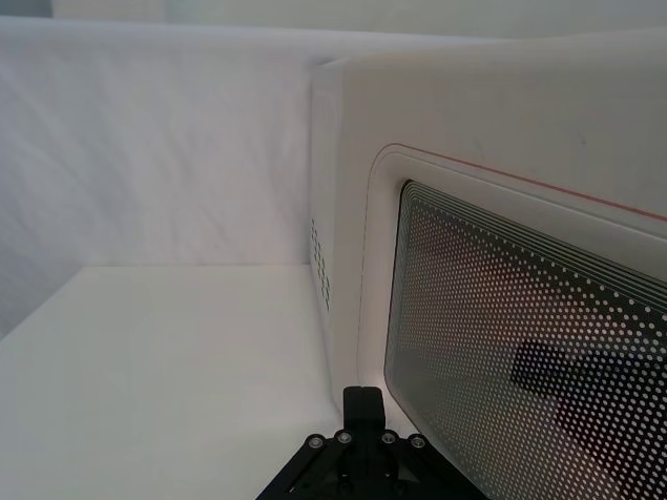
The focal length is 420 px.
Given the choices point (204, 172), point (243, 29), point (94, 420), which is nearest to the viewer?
point (94, 420)

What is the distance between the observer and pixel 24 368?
13.93 inches

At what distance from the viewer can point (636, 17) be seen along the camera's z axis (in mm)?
610

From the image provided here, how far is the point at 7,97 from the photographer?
0.46m

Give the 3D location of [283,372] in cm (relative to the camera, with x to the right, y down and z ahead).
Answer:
(-4.4, 10.7, 36.4)

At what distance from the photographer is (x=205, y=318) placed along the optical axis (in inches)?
17.22

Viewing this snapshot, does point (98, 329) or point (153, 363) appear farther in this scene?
point (98, 329)

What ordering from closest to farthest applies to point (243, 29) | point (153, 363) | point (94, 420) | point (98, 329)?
1. point (94, 420)
2. point (153, 363)
3. point (98, 329)
4. point (243, 29)

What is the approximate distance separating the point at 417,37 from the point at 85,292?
1.613ft

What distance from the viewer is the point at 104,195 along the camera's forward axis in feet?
1.68

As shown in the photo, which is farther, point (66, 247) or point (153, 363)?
point (66, 247)

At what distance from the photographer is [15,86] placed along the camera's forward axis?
454 mm

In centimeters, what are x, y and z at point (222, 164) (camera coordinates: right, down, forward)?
(-13.7, -10.5, 51.4)

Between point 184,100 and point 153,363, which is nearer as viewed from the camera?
point 153,363

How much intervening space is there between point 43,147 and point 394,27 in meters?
0.47

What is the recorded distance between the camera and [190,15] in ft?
1.77

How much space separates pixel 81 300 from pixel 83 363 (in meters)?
0.12

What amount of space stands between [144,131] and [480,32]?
47.4 centimetres

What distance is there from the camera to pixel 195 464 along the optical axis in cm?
27.5

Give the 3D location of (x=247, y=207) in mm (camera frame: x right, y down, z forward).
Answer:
(-111, -55, 540)

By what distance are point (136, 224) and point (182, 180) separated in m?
0.09

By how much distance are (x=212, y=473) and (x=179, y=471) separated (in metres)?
0.02

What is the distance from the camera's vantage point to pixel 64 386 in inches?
13.20
